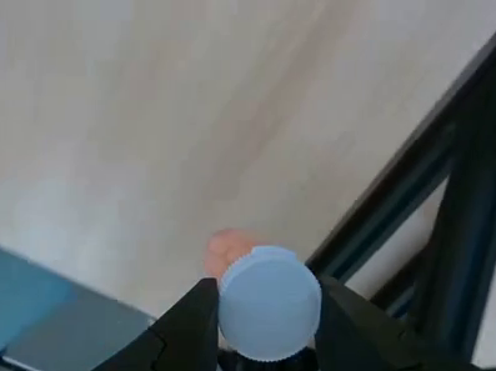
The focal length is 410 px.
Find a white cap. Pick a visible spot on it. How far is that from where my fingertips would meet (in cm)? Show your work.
Where the fingertips would meet: pixel (261, 297), depth ≈ 10.9 cm
White cap: pixel (269, 311), depth ≈ 9.9 cm
Ahead = object depth - fingertip depth = 9.9 - 10.9 = -1.0 cm
Right of the fingertips ≈ 0.1 cm
Down from the fingertips ≈ 0.2 cm
Total distance = √(ahead² + right² + down²) = √((-1.0)² + 0.1² + 0.2²) = 1.0 cm
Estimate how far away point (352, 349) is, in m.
0.077
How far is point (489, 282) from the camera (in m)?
0.156
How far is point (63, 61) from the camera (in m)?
0.184
